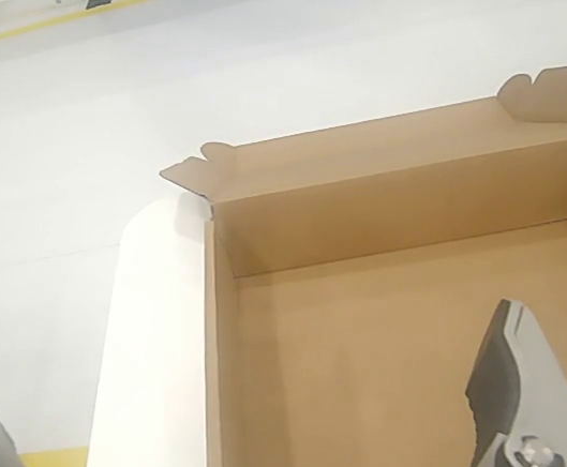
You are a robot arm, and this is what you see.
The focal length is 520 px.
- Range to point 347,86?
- That's 201.5 centimeters.
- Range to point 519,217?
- That's 40.4 centimeters.
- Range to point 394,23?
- That's 228.4 centimeters.
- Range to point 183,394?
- That's 35.4 centimeters.
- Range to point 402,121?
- That's 61.4 centimeters.
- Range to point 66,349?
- That's 138.4 centimeters.
